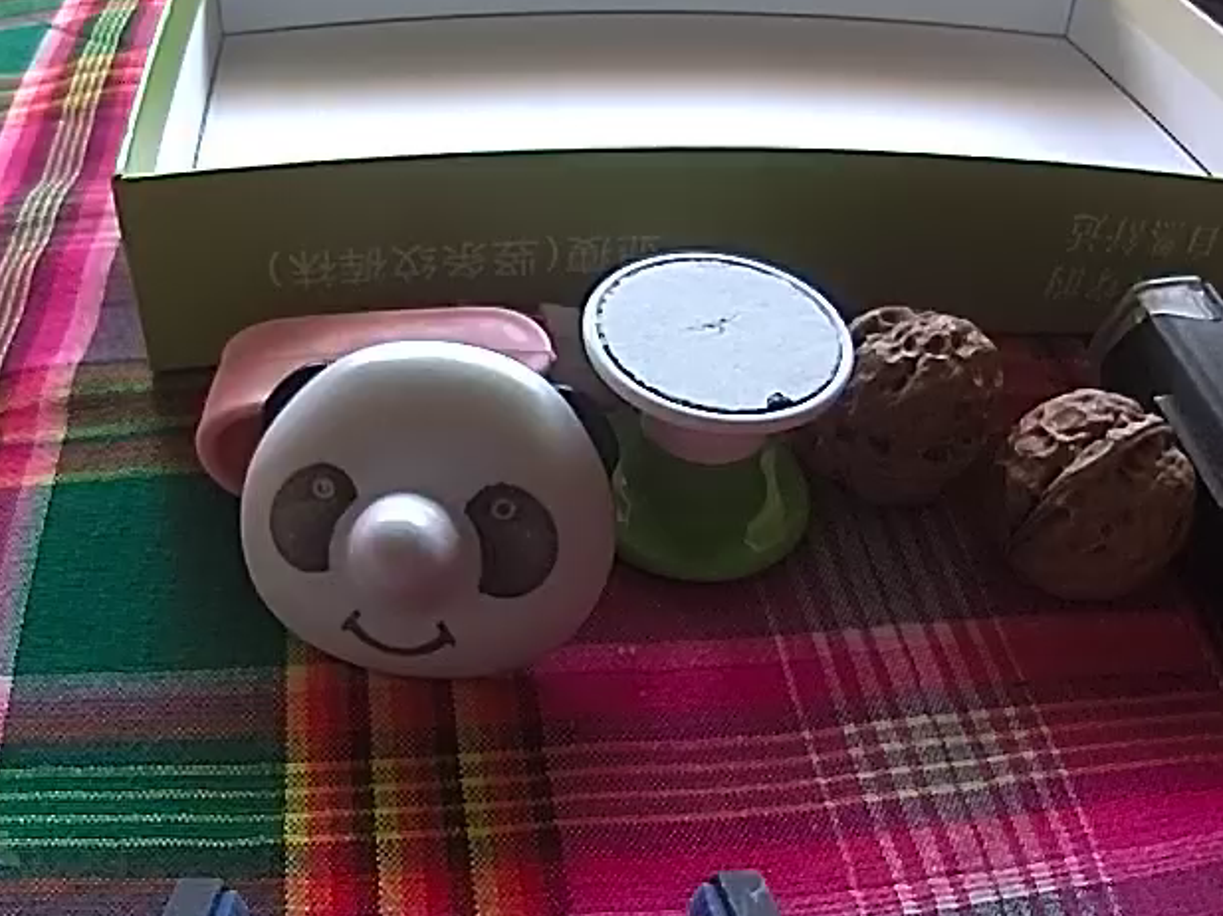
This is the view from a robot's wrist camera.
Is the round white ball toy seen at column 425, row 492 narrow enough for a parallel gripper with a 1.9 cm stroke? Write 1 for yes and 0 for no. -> 0
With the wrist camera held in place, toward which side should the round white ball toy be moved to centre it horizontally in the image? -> right
